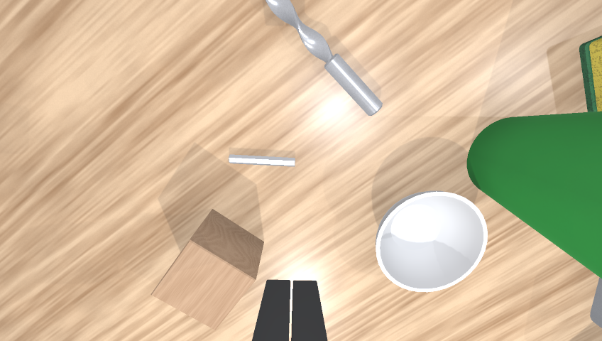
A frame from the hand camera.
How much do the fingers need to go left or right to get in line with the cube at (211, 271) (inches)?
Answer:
2.1 in to the left
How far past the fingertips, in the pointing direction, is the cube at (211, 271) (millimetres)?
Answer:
59 mm
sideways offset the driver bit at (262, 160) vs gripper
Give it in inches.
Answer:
0.9 in to the left
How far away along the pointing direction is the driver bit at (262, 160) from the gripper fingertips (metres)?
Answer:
0.107 m
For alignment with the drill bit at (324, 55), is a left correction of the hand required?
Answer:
no
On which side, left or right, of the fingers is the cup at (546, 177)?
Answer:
right
